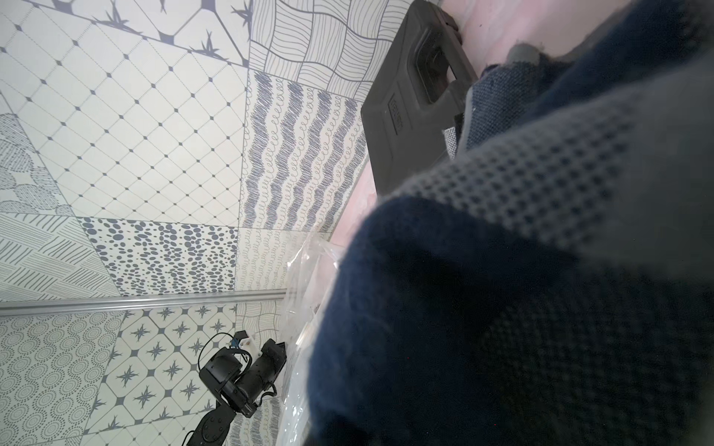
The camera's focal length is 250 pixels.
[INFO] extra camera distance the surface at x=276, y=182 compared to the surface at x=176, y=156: 10.3cm
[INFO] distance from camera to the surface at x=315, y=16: 38.4cm
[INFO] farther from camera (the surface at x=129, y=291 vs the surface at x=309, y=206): the surface at x=129, y=291
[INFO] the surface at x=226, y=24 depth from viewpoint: 36.9cm
